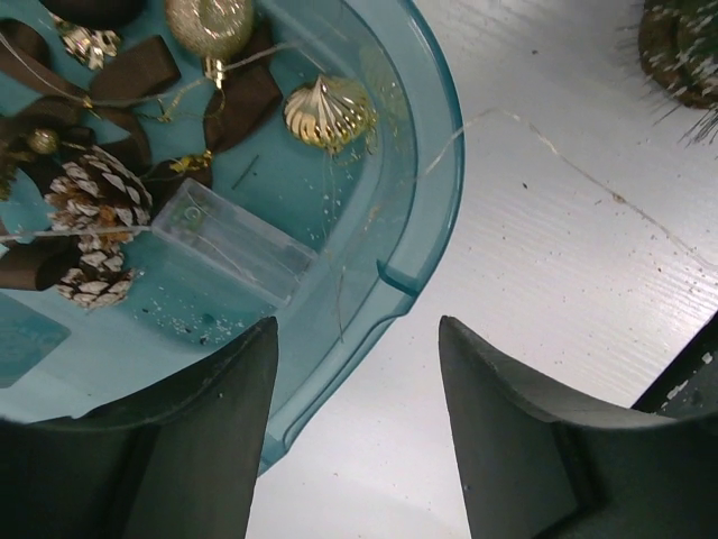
1. What's the distance from my viewpoint to the point at 302,30? Use mm. Roughly is fine.
about 203 millimetres
2. Depth reading at the point at 445,165? Use mm. Roughly is fine.
about 144 millimetres
3. Looking at this photo, is the point at 202,336 farther from the camera than the point at 352,182?
yep
4. Find the distance between the point at 111,56 and the camera. Use mm. Roughly is fine.
about 211 millimetres
5. how far away is the point at 111,56 from the point at 205,197
Use mm. Roughly is fine.
about 80 millimetres
6. Distance of the point at 445,165 relative to the point at 202,336? Use mm. Roughly is fine.
about 191 millimetres
